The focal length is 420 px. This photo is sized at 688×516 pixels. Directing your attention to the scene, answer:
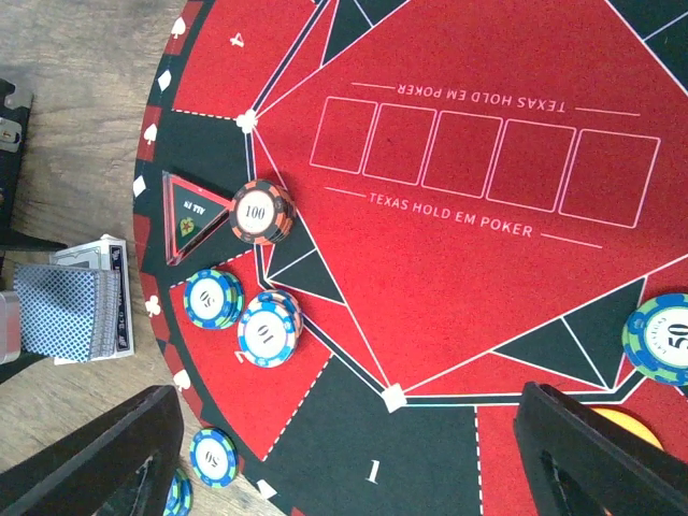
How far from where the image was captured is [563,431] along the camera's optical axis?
75 mm

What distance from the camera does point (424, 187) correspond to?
0.244m

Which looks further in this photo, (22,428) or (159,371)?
(22,428)

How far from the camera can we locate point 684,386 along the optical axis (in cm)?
19.3

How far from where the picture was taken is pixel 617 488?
0.061 meters

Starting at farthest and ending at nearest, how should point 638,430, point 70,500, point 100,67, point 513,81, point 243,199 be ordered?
point 100,67, point 243,199, point 513,81, point 638,430, point 70,500

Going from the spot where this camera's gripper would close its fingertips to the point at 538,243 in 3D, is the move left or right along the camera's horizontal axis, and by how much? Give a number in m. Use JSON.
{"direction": "right", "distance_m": 0.102}

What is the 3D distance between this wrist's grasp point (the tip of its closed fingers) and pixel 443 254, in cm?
15.8

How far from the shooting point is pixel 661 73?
0.670 ft

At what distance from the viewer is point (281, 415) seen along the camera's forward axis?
10.59 inches

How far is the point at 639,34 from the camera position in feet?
0.685

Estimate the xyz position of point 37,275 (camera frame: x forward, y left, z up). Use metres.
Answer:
(0.269, 0.198, -0.012)

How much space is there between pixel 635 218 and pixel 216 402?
27.3 centimetres

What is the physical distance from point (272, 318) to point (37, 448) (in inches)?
10.56

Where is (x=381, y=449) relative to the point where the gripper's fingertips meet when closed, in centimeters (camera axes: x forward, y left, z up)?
(14.9, -2.1, -7.8)

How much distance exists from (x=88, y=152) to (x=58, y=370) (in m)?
0.186

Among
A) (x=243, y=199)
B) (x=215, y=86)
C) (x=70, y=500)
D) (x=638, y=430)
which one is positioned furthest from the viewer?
(x=215, y=86)

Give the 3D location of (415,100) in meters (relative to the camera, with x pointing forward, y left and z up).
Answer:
(0.249, -0.044, 0.094)

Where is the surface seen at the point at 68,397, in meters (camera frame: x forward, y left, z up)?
(0.343, 0.226, -0.115)

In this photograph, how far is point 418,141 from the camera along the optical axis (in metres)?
0.247

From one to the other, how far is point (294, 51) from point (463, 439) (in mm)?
264

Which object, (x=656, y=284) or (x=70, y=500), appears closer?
(x=70, y=500)

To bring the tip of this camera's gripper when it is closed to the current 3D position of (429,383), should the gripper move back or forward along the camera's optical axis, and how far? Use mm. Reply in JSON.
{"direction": "forward", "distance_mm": 141}

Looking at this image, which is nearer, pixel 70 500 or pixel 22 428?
pixel 70 500

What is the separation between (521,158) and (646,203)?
0.063 m

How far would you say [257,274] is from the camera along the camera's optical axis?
28.2 cm

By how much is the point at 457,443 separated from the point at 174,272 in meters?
0.222
